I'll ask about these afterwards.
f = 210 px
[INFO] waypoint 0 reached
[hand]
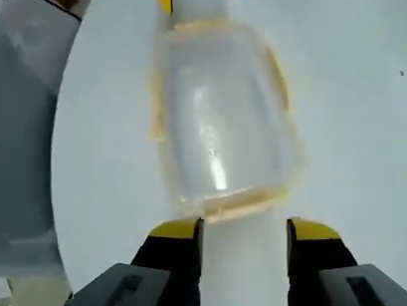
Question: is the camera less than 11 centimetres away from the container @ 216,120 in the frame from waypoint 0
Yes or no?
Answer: No.

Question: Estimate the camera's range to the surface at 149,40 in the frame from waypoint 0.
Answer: About 27.3 centimetres.

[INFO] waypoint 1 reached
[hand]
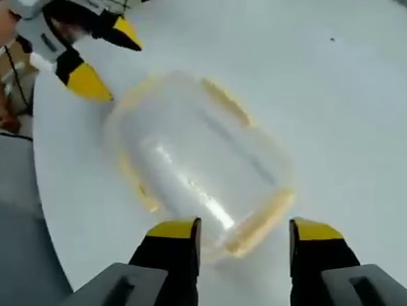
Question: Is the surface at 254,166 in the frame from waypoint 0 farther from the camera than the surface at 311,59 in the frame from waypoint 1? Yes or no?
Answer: No.

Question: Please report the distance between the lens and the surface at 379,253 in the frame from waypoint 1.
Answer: About 15.1 centimetres.

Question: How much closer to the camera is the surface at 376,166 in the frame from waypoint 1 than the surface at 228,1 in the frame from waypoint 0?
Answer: 9.1 centimetres.

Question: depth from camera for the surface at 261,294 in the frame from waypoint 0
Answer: About 18.5 centimetres.

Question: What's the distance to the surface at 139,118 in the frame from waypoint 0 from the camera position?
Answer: About 24.3 centimetres.

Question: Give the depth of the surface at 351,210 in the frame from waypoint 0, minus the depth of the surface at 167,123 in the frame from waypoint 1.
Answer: -7.9 centimetres.

